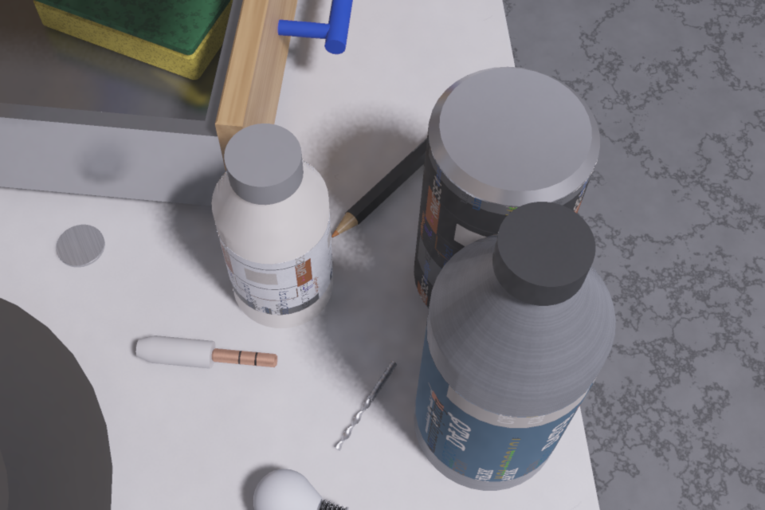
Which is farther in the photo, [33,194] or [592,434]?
[592,434]

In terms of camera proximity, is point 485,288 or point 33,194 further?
point 33,194

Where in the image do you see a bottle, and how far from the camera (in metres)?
(511, 347), 0.304 metres

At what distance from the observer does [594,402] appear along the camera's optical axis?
3.749 feet

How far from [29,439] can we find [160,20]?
222 millimetres

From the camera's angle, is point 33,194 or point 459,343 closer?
point 459,343

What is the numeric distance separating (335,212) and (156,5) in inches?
5.78

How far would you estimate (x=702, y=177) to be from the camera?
4.287 feet

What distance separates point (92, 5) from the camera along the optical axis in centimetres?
49.6

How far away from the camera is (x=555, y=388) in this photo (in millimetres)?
312

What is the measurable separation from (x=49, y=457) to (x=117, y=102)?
0.193 metres

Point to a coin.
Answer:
[80, 245]

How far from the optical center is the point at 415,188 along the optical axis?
1.601ft

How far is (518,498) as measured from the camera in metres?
0.411

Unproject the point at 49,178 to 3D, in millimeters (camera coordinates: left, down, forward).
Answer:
(164, -38, 463)

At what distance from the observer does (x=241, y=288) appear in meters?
0.424

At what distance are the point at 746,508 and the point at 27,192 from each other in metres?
0.910

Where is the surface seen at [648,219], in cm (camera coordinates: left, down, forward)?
(-36.0, -4.8, 127.2)

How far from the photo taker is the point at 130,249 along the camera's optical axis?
18.39 inches
